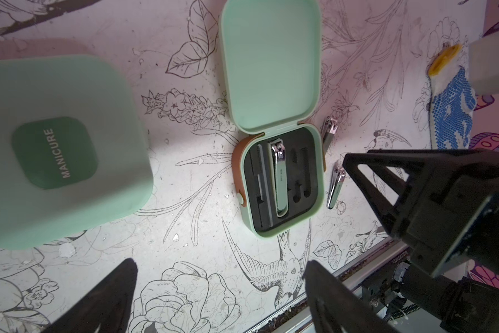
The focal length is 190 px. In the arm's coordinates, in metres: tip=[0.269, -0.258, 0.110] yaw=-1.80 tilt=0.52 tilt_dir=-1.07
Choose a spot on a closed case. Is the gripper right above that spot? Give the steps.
Closed case: at (50, 150)
Spot straight below the gripper: (182, 206)
Error right in the image ≈ -0.088 m
Error up in the image ≈ 0.056 m
Image right, in the arm's axes = (cos(yaw), sin(yaw)) = (cos(-1.80), sin(-1.80)) = (-0.227, -0.974)
Image up, in the arm's axes = (-sin(yaw), cos(yaw)) = (0.974, -0.227)
Move = error right × image right + error up × image up = -0.088 × (-0.227, -0.974) + 0.056 × (0.974, -0.227) = (0.075, 0.073) m
New position = tip + move = (0.269, -0.258) + (0.075, 0.073) = (0.344, -0.185) m
Length of the move = √(0.075² + 0.073²) = 0.105 m
Lined up (within 0.02 m)? 0.105 ≥ 0.02, so no
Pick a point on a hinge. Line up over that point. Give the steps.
Hinge: at (304, 124)
Spot straight below the gripper: (182, 206)
Error right in the image ≈ 0.132 m
Error up in the image ≈ 0.076 m
Image right, in the arm's axes = (cos(yaw), sin(yaw)) = (cos(-1.80), sin(-1.80)) = (-0.227, -0.974)
Image up, in the arm's axes = (-sin(yaw), cos(yaw)) = (0.974, -0.227)
Move = error right × image right + error up × image up = 0.132 × (-0.227, -0.974) + 0.076 × (0.974, -0.227) = (0.044, -0.146) m
New position = tip + move = (0.269, -0.258) + (0.044, -0.146) = (0.313, -0.404) m
Length of the move = √(0.044² + (-0.146)²) = 0.152 m
Lined up before the move (within 0.02 m)? 0.152 ≥ 0.02, so no
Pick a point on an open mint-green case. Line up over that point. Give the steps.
Open mint-green case: at (315, 185)
Spot straight below the gripper: (182, 206)
Error right in the image ≈ 0.160 m
Error up in the image ≈ 0.008 m
Image right, in the arm's axes = (cos(yaw), sin(yaw)) = (cos(-1.80), sin(-1.80)) = (-0.227, -0.974)
Image up, in the arm's axes = (-sin(yaw), cos(yaw)) = (0.974, -0.227)
Move = error right × image right + error up × image up = 0.160 × (-0.227, -0.974) + 0.008 × (0.974, -0.227) = (-0.029, -0.158) m
New position = tip + move = (0.269, -0.258) + (-0.029, -0.158) = (0.240, -0.416) m
Length of the move = √((-0.029)² + (-0.158)²) = 0.161 m
Lined up before the move (within 0.02 m)? 0.161 ≥ 0.02, so no
